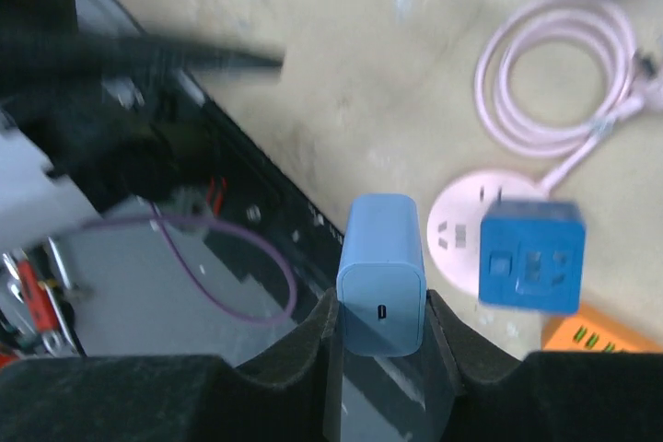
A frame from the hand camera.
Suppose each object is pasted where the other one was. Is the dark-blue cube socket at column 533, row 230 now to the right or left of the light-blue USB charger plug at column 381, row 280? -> left
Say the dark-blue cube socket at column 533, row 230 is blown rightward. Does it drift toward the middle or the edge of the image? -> the edge
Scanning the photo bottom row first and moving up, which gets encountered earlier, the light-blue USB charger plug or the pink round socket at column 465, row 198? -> the light-blue USB charger plug
